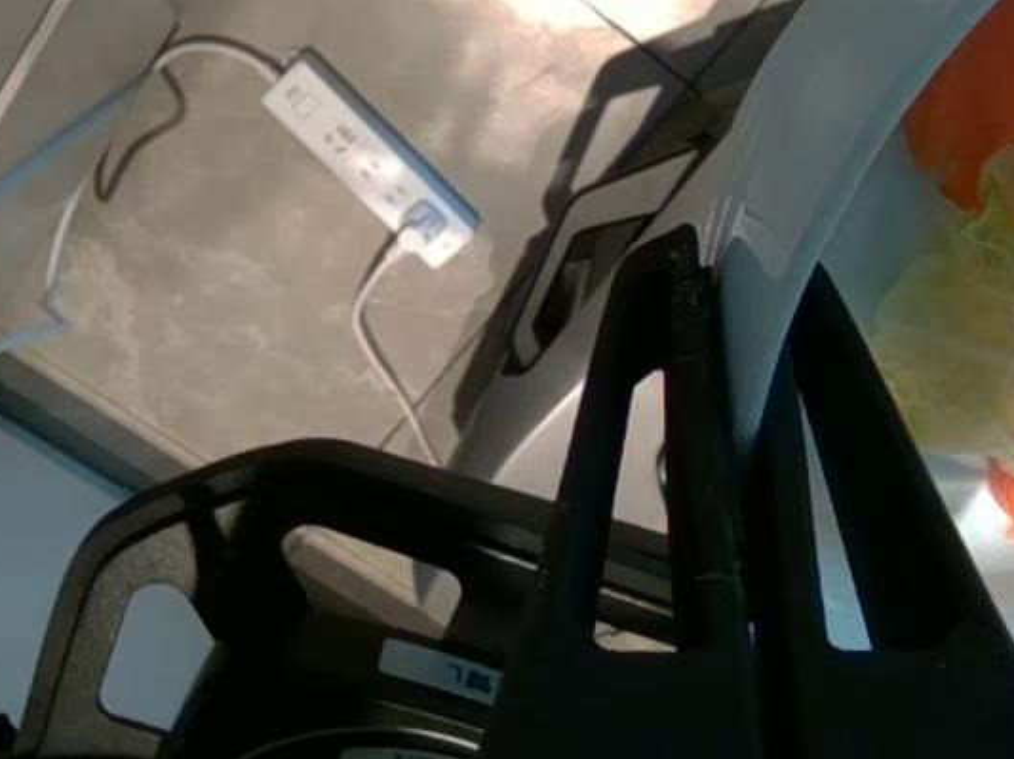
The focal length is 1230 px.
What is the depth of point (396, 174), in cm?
105.6
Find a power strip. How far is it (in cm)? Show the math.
Pixel: (318, 105)
Opposite edges: (282, 72), (463, 246)
Span in pixels = sqrt((463 - 282)^2 + (246 - 72)^2) = 251 px
True span ≈ 21.1 cm
Depth = focal length * true span / span in pixels = 1230 * 21.1 / 251 = 103.4 cm
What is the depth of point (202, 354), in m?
1.176
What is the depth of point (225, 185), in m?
1.093
